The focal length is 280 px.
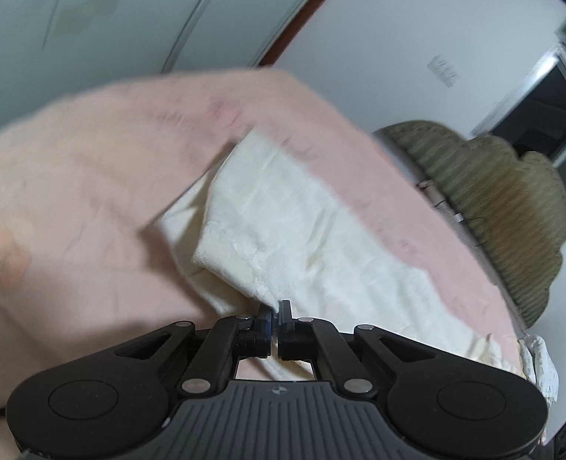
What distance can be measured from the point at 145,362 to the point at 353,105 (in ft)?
5.28

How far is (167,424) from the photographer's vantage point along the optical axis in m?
0.05

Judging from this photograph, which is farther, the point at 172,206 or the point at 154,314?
the point at 172,206

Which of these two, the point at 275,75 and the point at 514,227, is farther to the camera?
the point at 514,227

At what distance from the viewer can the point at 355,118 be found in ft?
4.77

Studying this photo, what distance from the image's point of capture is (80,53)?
0.41 metres

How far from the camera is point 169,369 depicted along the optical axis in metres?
0.07

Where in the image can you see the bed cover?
(96, 177)

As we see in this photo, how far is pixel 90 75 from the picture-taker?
0.48 metres

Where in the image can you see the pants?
[300,229]

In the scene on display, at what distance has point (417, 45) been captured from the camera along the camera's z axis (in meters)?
1.14

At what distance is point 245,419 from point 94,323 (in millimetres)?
103

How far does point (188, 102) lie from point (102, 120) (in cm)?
9.8

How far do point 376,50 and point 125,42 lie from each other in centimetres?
126.4

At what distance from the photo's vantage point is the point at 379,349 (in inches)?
3.03

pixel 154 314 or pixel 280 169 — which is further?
pixel 280 169

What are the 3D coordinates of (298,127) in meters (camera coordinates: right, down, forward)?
(0.024, -0.158, 0.409)

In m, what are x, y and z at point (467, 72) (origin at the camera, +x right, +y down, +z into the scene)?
(1.036, -0.897, 1.112)

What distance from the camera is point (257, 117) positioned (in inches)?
13.01
